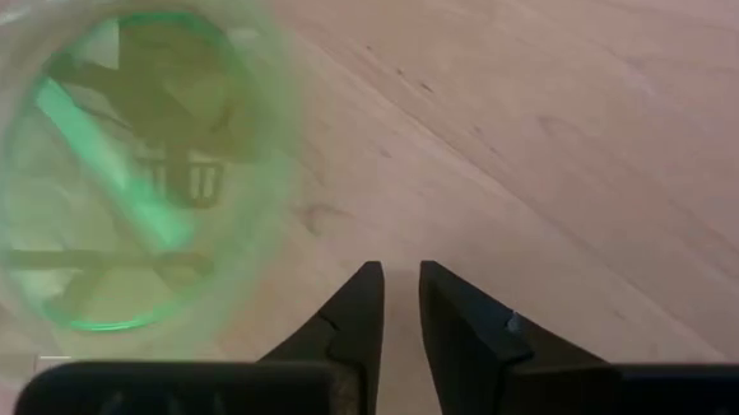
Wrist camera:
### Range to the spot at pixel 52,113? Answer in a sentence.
From where the picture was taken, the spot at pixel 52,113 is about 0.164 m away.

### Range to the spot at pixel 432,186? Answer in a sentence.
From where the picture was taken, the spot at pixel 432,186 is about 0.120 m away.

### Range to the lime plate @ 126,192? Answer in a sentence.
From where the picture was taken, the lime plate @ 126,192 is about 0.149 m away.

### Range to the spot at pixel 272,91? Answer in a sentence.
From where the picture was taken, the spot at pixel 272,91 is about 0.141 m away.

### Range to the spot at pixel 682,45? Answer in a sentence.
From where the picture was taken, the spot at pixel 682,45 is about 0.109 m away.

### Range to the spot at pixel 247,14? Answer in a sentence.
From where the picture was taken, the spot at pixel 247,14 is about 0.150 m away.

